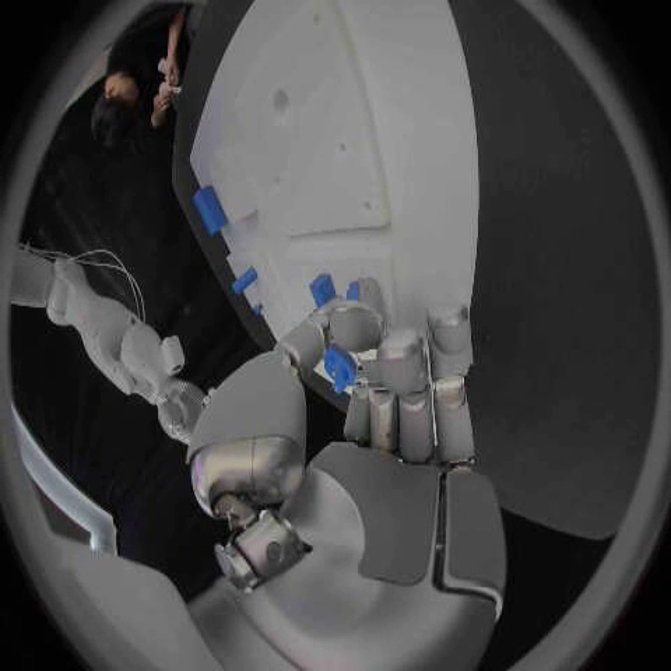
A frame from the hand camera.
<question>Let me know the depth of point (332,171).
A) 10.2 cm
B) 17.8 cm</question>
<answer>A) 10.2 cm</answer>
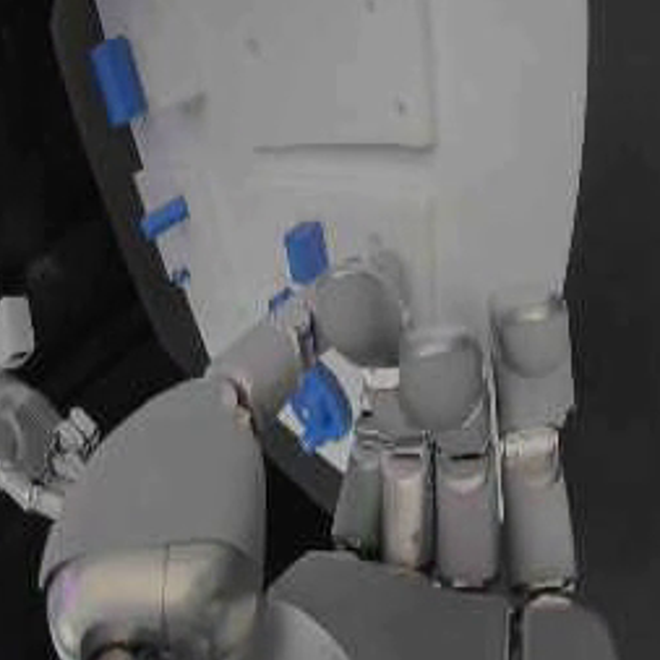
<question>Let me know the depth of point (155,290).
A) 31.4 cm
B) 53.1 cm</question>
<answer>B) 53.1 cm</answer>
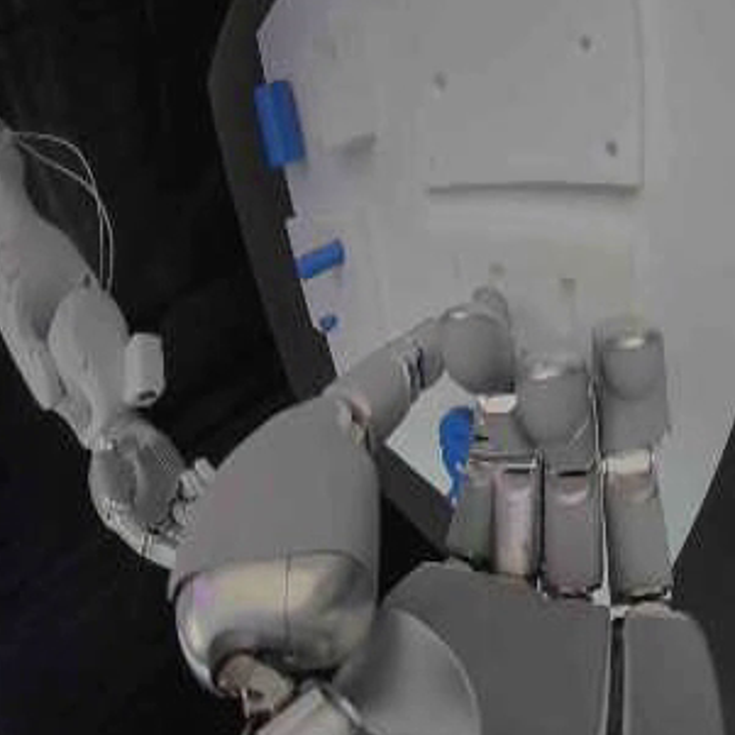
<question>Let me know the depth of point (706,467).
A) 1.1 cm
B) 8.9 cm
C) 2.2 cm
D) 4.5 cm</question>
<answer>B) 8.9 cm</answer>
